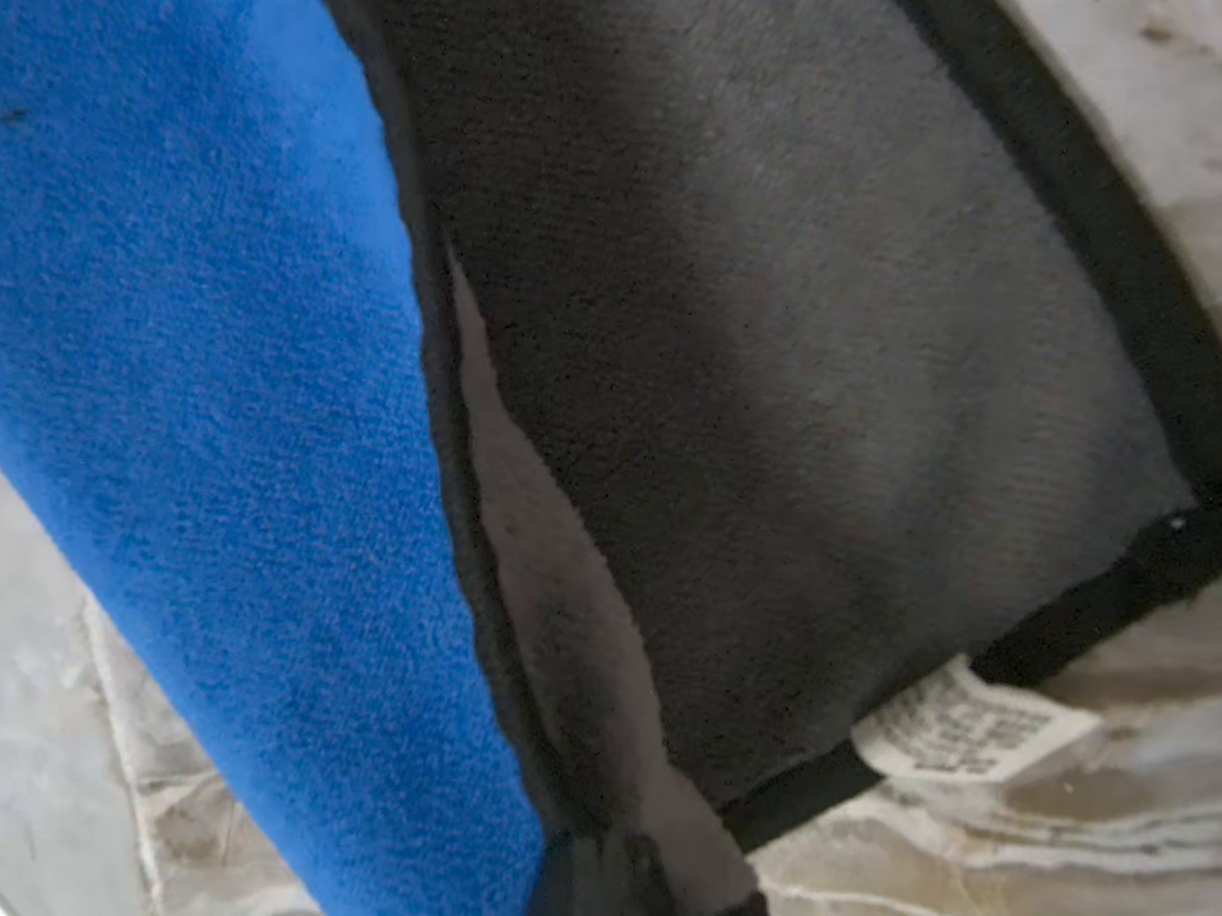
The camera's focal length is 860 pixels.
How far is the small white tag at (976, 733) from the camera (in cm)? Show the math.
Physical span ≈ 2.0 cm
Edges: (940, 668), (1002, 779)
Apparent span = √((1002 - 940)² + (779 - 668)²) = 127 px
Distance from the camera = focal length · physical span / apparent span = 860 · 2.0 / 127 = 13.5 cm
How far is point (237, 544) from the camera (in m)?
0.129
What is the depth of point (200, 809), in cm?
17.8
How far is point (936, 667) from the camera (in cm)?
13.5
